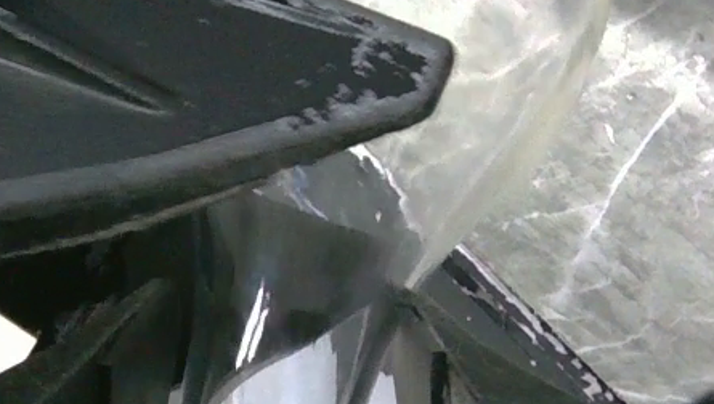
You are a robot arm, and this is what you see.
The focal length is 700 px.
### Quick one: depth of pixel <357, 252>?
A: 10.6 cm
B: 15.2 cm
B

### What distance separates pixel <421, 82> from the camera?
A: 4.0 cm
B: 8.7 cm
B

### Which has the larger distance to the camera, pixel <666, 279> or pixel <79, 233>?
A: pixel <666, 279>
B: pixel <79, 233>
A

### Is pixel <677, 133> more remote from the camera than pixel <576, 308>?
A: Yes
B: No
B

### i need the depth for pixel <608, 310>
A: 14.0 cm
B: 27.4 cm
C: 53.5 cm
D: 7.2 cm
B

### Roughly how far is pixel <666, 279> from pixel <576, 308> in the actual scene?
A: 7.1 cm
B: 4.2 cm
B

